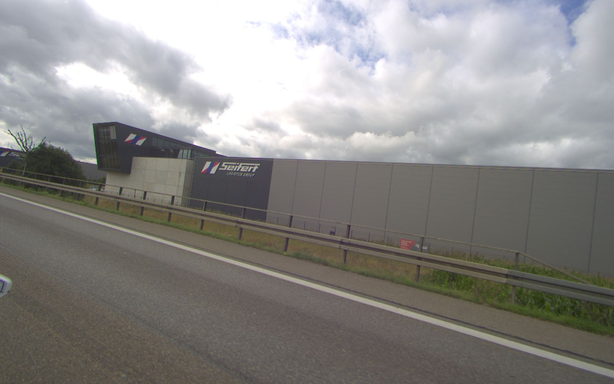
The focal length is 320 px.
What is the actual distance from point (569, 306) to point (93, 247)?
564 inches

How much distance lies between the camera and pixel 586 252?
4438cm

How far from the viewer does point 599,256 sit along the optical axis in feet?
143

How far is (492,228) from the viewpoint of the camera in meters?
50.7

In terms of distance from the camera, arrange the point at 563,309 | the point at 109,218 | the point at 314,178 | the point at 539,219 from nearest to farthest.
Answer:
1. the point at 109,218
2. the point at 563,309
3. the point at 539,219
4. the point at 314,178

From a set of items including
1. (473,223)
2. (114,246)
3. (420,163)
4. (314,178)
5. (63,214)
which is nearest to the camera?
(114,246)

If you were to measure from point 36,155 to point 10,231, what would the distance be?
89.3ft

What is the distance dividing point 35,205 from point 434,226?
5448 cm

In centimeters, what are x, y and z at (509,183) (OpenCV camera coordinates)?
(3188, -268, 5003)

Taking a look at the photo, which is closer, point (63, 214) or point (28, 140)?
point (63, 214)

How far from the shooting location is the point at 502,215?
5012cm

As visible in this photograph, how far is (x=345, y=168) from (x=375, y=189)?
7919 millimetres

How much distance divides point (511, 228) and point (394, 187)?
65.4 ft

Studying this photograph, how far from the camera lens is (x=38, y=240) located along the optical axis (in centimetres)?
640

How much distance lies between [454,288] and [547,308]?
9504 millimetres

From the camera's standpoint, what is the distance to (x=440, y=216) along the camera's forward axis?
55.0 m

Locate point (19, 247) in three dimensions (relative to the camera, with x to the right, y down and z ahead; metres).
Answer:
(-5.17, 0.81, 5.64)

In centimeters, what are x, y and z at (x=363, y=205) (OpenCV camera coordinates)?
(1097, 90, 6307)

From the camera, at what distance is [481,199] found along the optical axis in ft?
170

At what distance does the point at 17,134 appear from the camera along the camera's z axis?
91.8 feet

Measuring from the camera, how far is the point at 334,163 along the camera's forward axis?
6739cm

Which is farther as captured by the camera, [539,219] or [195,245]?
[539,219]

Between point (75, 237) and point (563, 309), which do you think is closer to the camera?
point (75, 237)
